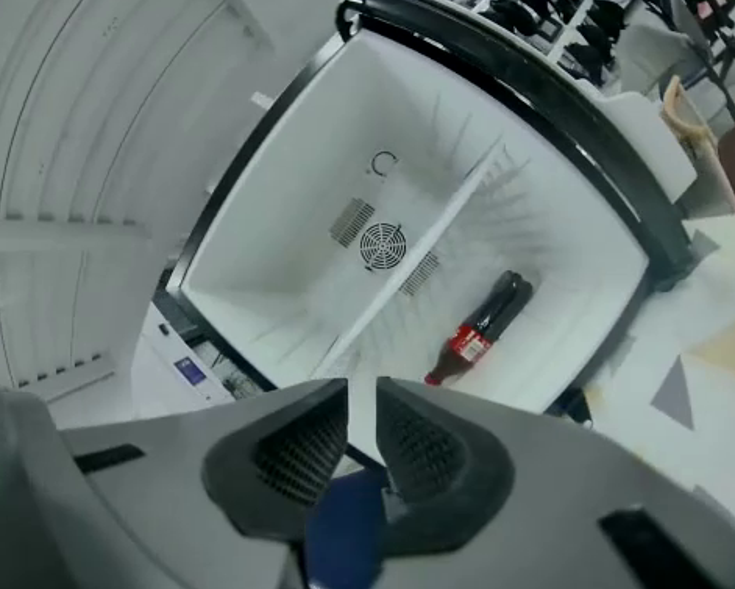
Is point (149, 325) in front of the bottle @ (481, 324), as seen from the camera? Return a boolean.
False
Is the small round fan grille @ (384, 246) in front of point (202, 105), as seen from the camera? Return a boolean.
True
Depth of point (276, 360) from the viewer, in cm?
About 26.3 centimetres
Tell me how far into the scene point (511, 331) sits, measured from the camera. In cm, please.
About 34.1 centimetres
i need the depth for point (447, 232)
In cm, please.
About 38.2 centimetres
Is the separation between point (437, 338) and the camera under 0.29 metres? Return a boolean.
False
